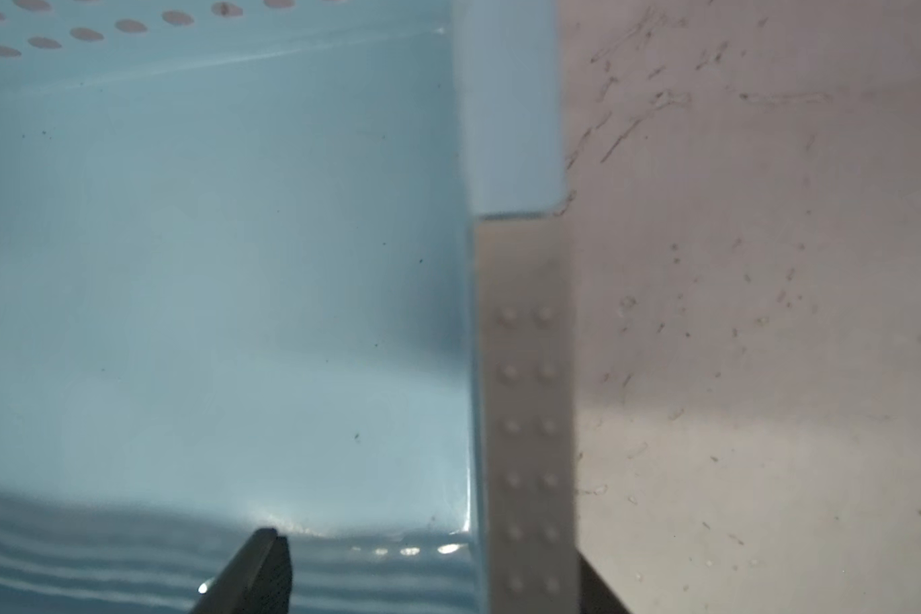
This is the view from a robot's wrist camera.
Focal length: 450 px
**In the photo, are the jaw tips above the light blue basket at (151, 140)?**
no

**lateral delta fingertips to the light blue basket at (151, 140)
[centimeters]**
left by 8.5cm

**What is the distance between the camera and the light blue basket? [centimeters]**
15.1cm

